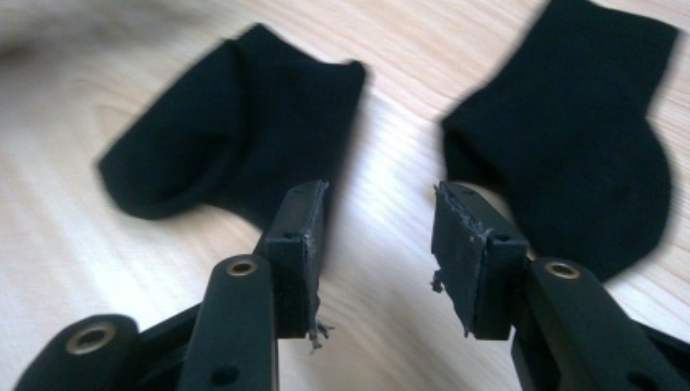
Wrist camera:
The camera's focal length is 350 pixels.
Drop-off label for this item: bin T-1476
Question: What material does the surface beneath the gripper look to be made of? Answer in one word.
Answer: Wood

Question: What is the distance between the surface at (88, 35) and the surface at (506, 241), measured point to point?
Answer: 26.0cm.

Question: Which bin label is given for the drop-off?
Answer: Bin T-1476

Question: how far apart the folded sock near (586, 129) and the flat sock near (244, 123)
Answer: 15.4cm.

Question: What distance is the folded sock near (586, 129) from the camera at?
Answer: 15.2cm.

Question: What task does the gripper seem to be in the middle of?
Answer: Picking up or sorting socks

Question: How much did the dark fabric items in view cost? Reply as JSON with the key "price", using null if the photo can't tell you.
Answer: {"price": null}

